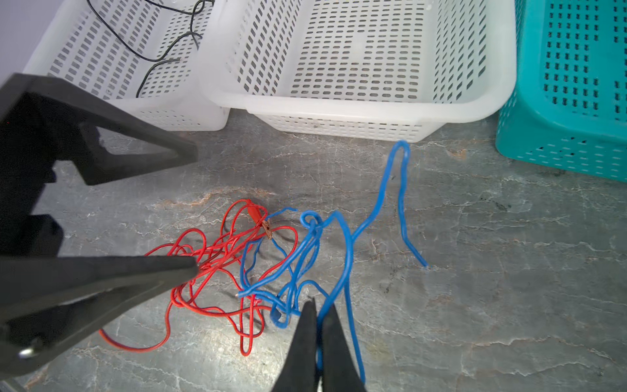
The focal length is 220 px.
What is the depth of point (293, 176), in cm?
27.9
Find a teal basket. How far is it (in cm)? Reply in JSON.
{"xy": [562, 121], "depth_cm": 13.7}
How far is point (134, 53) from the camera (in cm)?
37.7
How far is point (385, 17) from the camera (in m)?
0.321
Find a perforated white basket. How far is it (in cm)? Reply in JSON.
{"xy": [384, 70], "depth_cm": 29.4}
